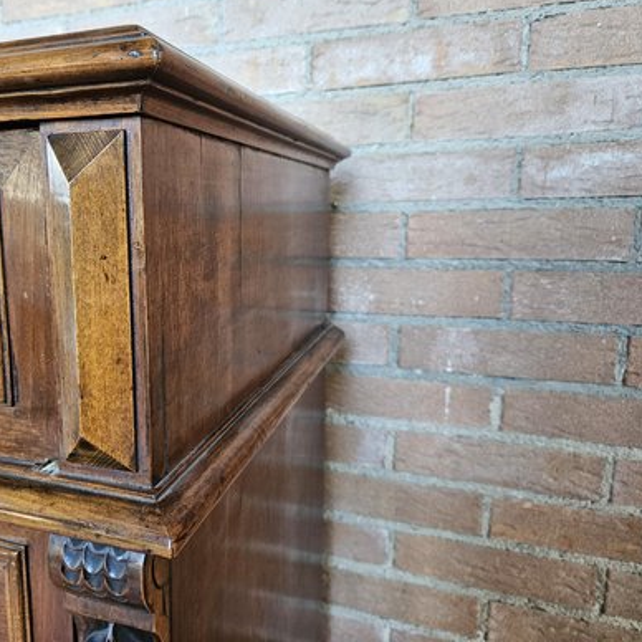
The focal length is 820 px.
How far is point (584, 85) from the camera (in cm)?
69.2
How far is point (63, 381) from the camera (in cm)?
41.7
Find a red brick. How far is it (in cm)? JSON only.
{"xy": [533, 108], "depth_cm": 71.3}
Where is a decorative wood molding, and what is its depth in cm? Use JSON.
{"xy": [95, 293], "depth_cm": 39.8}
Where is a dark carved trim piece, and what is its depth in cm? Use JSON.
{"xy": [100, 570], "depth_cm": 41.1}
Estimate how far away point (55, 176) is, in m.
0.396
